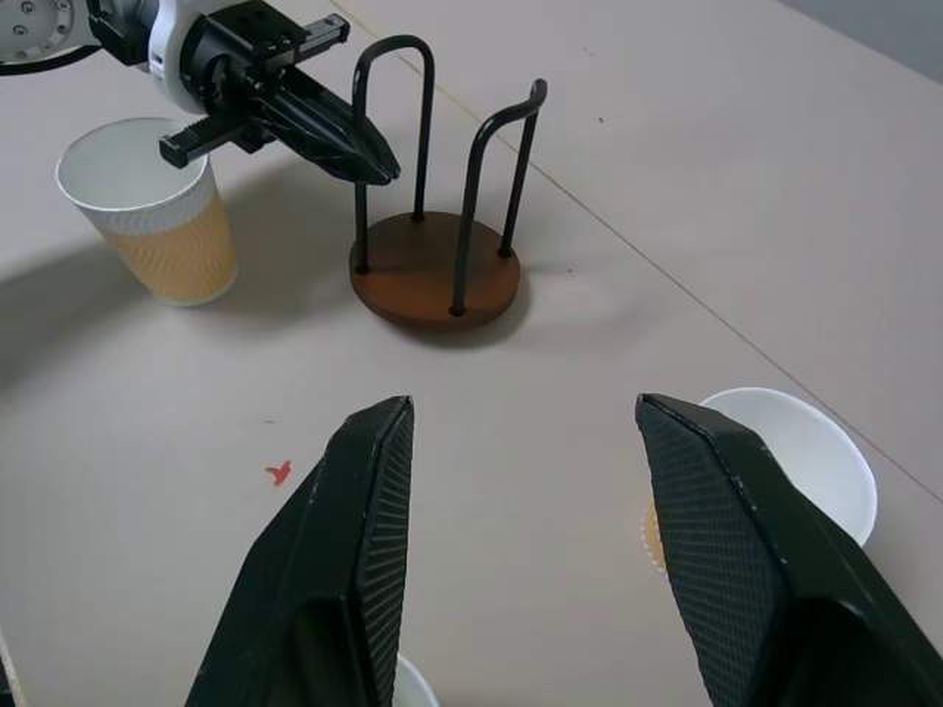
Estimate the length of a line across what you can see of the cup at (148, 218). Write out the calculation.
Actual size: about 6.6 cm
Endpoints: (115, 247), (209, 165)
Size in the image = sqrt((209 - 115)^2 + (247 - 165)^2) = 125 px
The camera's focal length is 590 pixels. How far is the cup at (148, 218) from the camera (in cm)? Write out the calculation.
Distance = focal length * actual size / size in the image = 590 * 6.6 / 125 = 31.2 cm
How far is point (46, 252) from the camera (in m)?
0.362
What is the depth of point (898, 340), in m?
0.366
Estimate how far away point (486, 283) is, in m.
0.358
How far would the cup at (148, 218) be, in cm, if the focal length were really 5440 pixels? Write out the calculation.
Distance = focal length * actual size / size in the image = 5440 * 6.6 / 125 = 287.2 cm
